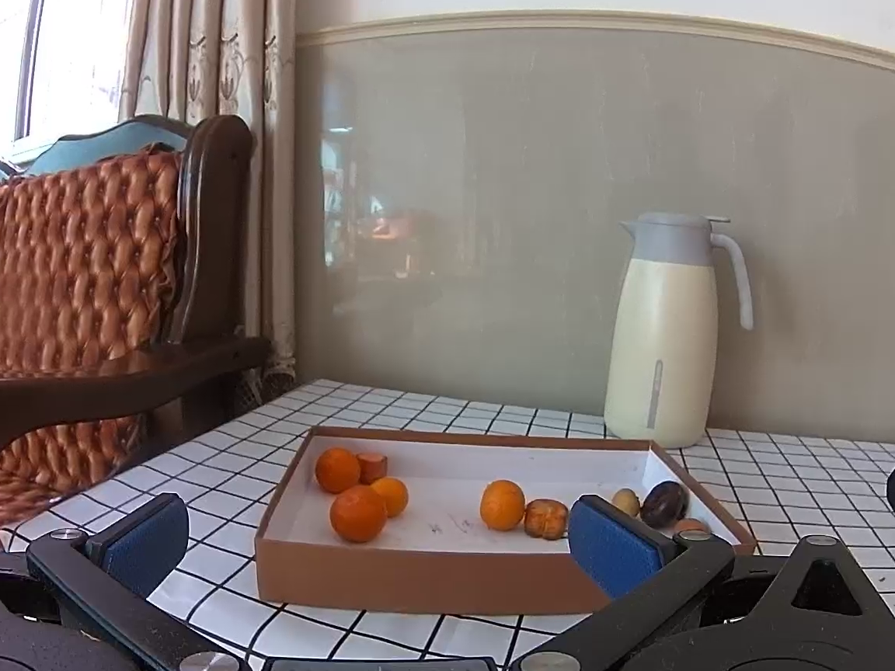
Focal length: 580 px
1. What does the large orange at (356, 515) measure across in millimetres?
Probably around 41 millimeters.
2. Would you say the shallow brown box at (434, 561) or the cream thermos jug at (663, 360) is farther from the camera?
That would be the cream thermos jug.
